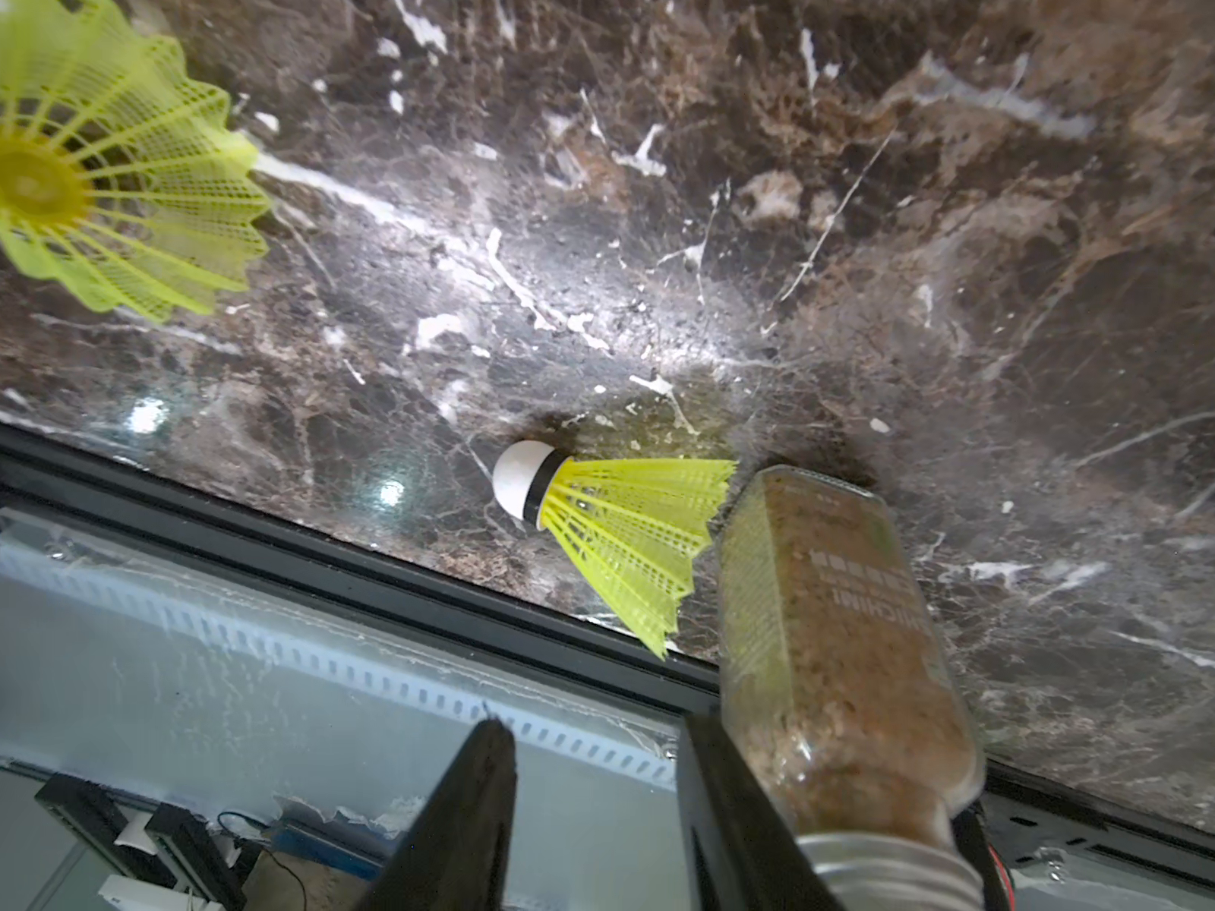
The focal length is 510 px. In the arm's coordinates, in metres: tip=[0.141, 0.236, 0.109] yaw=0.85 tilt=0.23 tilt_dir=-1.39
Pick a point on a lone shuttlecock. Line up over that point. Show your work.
Lone shuttlecock: pixel (611, 528)
Spot straight below the gripper: (643, 420)
Error right in the picture ≈ -0.006 m
Error up in the picture ≈ -0.014 m
Picture right, in the arm's axes = (cos(yaw), sin(yaw)) = (cos(0.85), sin(0.85)) = (0.660, 0.751)
Picture up, in the arm's axes = (-sin(yaw), cos(yaw)) = (-0.751, 0.660)
Move = error right · picture right + error up · picture up = -0.006 · (0.660, 0.751) + (-0.014) · (-0.751, 0.660) = (0.007, -0.014) m
Goal = tip + move = (0.141, 0.236) + (0.007, -0.014) = (0.148, 0.222) m
Distance to move = √(0.007² + (-0.014)²) = 0.016 m
Already lined up (within 0.02 m)? 0.016 < 0.02, so yes
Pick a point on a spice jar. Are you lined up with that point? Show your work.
Spice jar: pixel (834, 654)
Spot straight below the gripper: (643, 420)
Error right in the picture ≈ 0.054 m
Error up in the picture ≈ -0.014 m
Picture right, in the arm's axes = (cos(yaw), sin(yaw)) = (cos(0.85), sin(0.85)) = (0.660, 0.751)
Picture up, in the arm's axes = (-sin(yaw), cos(yaw)) = (-0.751, 0.660)
Move = error right · picture right + error up · picture up = 0.054 · (0.660, 0.751) + (-0.014) · (-0.751, 0.660) = (0.046, 0.031) m
Goal = tip + move = (0.141, 0.236) + (0.046, 0.031) = (0.187, 0.267) m
Distance to move = √(0.046² + 0.031²) = 0.055 m
Lined up (within 0.02 m)? 0.055 ≥ 0.02, so no
